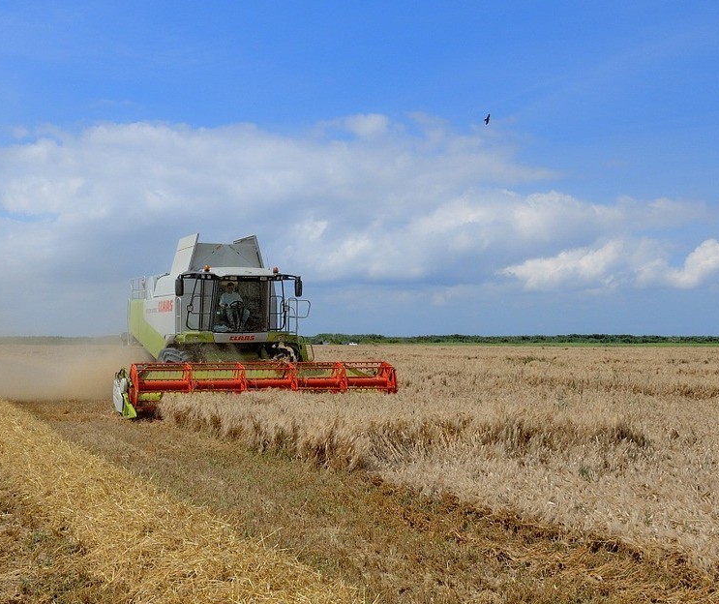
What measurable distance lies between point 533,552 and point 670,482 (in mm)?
1879

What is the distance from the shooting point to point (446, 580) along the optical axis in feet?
14.8

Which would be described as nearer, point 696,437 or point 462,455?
point 462,455

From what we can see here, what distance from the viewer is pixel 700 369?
23127 millimetres

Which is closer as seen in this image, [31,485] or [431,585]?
[431,585]

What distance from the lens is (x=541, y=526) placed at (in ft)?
17.4

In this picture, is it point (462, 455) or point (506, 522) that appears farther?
point (462, 455)

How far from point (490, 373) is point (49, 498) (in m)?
15.9

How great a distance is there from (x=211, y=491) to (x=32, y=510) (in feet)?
4.68

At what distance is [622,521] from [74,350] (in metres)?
20.3

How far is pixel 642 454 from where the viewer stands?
7.75 metres

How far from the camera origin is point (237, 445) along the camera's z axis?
9.25 metres

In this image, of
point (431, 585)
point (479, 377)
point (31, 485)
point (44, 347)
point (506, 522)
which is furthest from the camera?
point (44, 347)

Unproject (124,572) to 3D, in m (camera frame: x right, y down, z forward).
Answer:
(-1.40, 1.61, 4.52)

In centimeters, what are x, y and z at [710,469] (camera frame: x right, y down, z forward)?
(312, 149, 672)

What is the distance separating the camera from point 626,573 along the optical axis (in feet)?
15.0

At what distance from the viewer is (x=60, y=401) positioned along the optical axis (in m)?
15.9

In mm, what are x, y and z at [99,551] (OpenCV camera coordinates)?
(-1660, 1590, 4836)

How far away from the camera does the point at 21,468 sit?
7.41 metres

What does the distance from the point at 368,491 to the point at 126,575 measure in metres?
2.76

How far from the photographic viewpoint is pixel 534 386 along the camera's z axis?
57.9ft

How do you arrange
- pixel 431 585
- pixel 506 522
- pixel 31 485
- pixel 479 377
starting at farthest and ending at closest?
pixel 479 377 > pixel 31 485 > pixel 506 522 > pixel 431 585

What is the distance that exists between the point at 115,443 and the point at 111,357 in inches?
421
